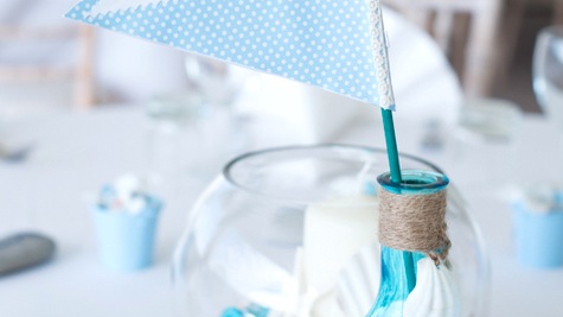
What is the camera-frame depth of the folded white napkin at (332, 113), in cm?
138.2
